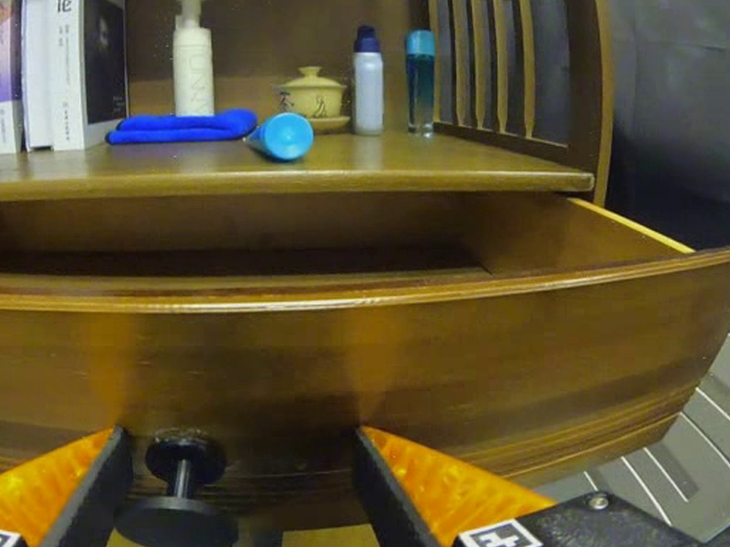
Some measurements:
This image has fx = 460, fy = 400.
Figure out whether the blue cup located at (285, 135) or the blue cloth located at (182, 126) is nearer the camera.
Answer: The blue cup is nearer.
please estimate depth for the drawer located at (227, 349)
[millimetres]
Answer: Estimated at 128 millimetres.
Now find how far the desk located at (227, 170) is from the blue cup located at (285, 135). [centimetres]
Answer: 4.7 centimetres or so.
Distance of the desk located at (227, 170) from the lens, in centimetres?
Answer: Depth: 26.2 centimetres.
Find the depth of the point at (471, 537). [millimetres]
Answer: The camera is 78 millimetres from the point at (471, 537).
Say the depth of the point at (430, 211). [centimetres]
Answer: 46.7 centimetres, roughly.
